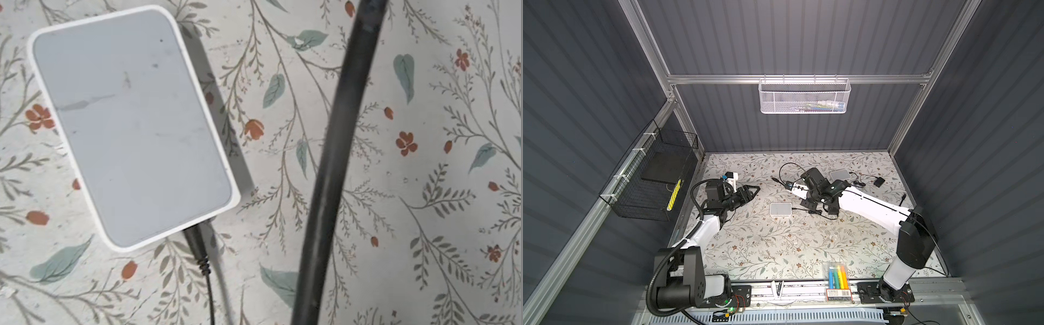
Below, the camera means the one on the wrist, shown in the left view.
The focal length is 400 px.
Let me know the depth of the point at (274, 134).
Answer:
In this image, the depth of the point at (274, 134) is roughly 24.9 centimetres.
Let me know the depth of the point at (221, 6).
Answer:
In this image, the depth of the point at (221, 6) is roughly 25.1 centimetres.
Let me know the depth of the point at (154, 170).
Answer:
In this image, the depth of the point at (154, 170) is roughly 20.4 centimetres.
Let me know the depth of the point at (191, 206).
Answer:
In this image, the depth of the point at (191, 206) is roughly 20.6 centimetres.
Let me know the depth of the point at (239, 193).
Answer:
In this image, the depth of the point at (239, 193) is roughly 21.5 centimetres.
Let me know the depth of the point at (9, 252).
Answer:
In this image, the depth of the point at (9, 252) is roughly 20.0 centimetres.
